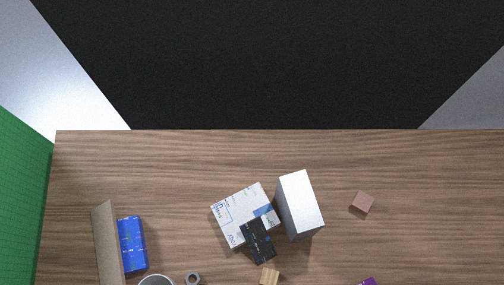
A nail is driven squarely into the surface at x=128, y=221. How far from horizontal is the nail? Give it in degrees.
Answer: 90
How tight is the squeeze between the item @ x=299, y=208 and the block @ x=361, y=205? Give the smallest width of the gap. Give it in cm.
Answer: 8.8
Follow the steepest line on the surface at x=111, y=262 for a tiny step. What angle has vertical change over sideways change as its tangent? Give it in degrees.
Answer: 41
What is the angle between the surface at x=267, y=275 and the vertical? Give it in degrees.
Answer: 90
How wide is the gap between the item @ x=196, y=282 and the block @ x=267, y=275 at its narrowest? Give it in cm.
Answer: 11.1
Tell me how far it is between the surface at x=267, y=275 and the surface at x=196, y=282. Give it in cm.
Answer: 13.4
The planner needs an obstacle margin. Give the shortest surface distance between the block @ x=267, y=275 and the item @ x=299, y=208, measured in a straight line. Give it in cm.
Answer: 5.8
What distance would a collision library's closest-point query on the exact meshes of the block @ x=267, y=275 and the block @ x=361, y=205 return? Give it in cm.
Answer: 18.9
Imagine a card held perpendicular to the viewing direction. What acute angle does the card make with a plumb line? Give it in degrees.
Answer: 72
